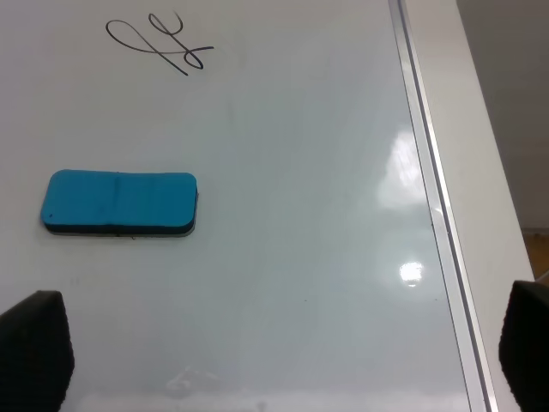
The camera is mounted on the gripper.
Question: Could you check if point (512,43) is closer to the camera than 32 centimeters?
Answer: No.

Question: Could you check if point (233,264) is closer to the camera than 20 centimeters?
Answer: No.

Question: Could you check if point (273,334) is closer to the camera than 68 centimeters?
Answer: Yes.

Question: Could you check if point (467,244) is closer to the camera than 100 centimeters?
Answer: Yes.

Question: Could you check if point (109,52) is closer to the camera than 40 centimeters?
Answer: No.

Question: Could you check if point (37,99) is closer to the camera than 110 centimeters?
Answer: Yes.

